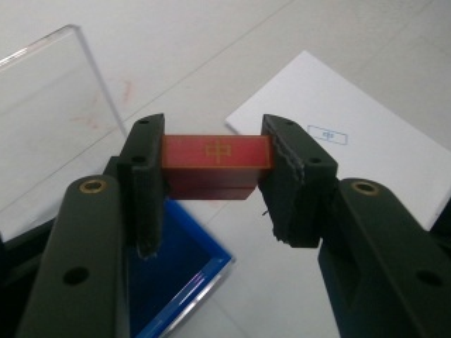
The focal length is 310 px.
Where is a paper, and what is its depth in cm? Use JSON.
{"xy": [384, 151], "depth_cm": 22.6}
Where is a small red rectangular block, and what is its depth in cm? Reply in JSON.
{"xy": [214, 165], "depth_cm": 9.8}
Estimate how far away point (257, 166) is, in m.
0.099
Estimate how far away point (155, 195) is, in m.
0.084
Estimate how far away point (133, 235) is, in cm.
8.6
